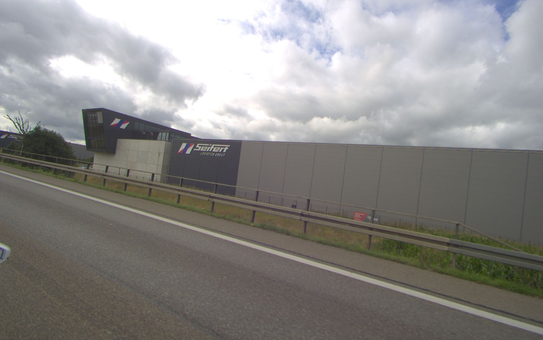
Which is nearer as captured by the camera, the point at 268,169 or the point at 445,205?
the point at 445,205

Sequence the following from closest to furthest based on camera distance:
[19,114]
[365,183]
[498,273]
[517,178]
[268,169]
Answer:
1. [498,273]
2. [19,114]
3. [517,178]
4. [365,183]
5. [268,169]

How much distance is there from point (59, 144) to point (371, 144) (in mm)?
51504

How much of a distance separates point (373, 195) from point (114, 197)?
52937mm

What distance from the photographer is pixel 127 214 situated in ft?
25.3

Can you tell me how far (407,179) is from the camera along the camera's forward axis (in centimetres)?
5352

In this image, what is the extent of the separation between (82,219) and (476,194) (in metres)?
56.8

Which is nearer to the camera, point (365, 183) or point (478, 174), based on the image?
point (478, 174)

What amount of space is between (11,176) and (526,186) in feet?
200

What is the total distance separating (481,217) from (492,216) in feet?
5.00

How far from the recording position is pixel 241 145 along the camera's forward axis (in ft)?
251

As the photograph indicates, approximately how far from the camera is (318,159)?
6379 cm

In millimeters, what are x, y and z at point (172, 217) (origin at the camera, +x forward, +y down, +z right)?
(8296, 1143, -2978)

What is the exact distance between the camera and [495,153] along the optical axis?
4673cm

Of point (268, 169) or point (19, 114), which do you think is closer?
point (19, 114)

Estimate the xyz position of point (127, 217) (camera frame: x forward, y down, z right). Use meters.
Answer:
(7.28, 1.00, -3.79)

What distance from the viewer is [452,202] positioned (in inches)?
1942

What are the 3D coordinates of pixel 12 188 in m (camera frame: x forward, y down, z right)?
(9.55, 0.37, -8.90)

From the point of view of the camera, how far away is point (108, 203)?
30.4 ft

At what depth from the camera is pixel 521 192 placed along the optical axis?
146 ft

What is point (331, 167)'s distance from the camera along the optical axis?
61900 millimetres

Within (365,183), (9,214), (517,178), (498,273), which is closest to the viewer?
(9,214)

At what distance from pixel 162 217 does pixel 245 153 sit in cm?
6792
